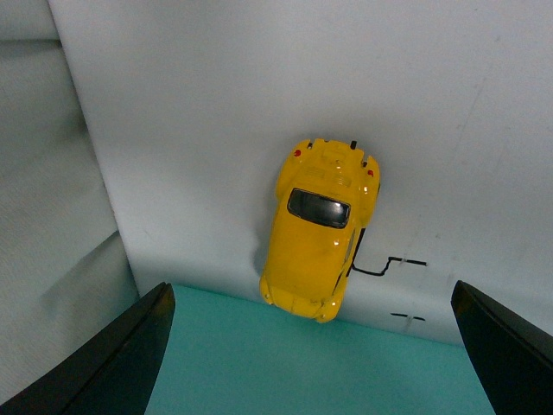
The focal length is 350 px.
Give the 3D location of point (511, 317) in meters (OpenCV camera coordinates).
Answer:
(0.056, 0.025, 0.082)

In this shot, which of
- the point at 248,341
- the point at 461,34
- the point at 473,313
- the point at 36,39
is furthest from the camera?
the point at 248,341

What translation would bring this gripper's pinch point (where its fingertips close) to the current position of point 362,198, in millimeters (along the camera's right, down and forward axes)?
(27, -27, 44)

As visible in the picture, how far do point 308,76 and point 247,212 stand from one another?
86 mm

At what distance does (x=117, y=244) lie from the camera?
9.84 inches

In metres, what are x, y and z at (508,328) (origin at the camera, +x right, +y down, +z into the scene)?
(0.053, 0.027, 0.079)

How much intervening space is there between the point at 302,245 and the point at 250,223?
0.06m

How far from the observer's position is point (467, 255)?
0.609ft

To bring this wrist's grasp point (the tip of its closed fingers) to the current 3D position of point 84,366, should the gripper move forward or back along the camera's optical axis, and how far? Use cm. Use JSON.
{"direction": "back", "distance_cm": 3.5}

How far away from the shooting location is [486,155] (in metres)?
0.16

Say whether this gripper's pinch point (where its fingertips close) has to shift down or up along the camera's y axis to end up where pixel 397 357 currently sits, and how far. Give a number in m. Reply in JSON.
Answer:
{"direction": "down", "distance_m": 0.068}

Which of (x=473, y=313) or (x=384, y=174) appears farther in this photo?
(x=384, y=174)

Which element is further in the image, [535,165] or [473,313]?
[535,165]

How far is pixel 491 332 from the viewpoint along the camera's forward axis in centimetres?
8.4

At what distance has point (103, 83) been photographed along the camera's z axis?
7.51 inches

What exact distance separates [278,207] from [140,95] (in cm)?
10.3

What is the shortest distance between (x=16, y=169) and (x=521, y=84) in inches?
8.88

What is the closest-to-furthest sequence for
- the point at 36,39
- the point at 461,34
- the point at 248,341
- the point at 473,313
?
the point at 473,313 < the point at 461,34 < the point at 36,39 < the point at 248,341

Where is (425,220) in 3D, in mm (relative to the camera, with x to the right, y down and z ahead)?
(79, 4, 181)

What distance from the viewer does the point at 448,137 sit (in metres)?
0.16

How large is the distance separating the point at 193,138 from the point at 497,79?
14.8 cm

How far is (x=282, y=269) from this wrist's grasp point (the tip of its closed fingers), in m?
0.07

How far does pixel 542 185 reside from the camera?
0.16m

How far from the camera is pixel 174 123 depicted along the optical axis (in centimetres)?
19.2

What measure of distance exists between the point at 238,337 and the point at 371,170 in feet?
0.45

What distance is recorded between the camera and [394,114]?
158 millimetres

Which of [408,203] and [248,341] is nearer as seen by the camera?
[408,203]
